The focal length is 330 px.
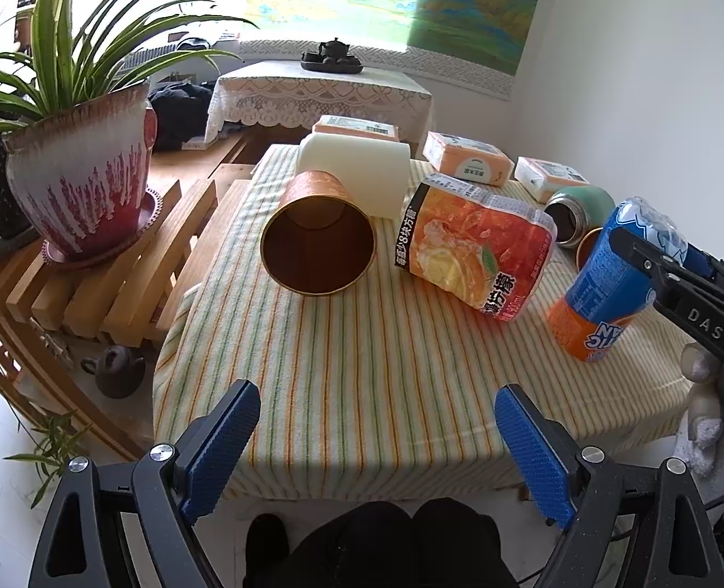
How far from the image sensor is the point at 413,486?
0.548 ft

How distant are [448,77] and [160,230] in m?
1.67

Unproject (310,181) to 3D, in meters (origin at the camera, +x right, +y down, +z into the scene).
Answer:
(-0.036, -0.078, 0.217)

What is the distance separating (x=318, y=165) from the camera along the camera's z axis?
256mm

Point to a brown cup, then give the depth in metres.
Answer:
(317,241), 0.261 metres

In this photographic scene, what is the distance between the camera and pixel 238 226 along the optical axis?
0.873ft

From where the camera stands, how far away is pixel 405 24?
3.944ft

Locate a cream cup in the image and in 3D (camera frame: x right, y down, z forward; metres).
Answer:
[354,171], at (-0.007, -0.101, 0.259)

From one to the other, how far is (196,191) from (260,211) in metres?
0.13

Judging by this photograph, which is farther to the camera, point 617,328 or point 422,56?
point 422,56

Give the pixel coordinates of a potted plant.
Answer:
(80,183)

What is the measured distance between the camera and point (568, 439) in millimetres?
71

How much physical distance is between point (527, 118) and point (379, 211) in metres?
1.69

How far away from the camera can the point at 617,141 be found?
2.799ft

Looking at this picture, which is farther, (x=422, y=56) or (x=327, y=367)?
(x=422, y=56)

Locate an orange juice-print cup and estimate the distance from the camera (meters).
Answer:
(476,252), 0.190 meters

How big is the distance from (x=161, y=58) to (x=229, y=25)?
160.2 centimetres

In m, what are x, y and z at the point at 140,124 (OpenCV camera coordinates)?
(-0.182, -0.136, 0.197)

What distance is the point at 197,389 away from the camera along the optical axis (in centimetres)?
15.8

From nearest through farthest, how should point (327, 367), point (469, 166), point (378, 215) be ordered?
point (327, 367), point (378, 215), point (469, 166)

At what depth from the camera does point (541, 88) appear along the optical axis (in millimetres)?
1279
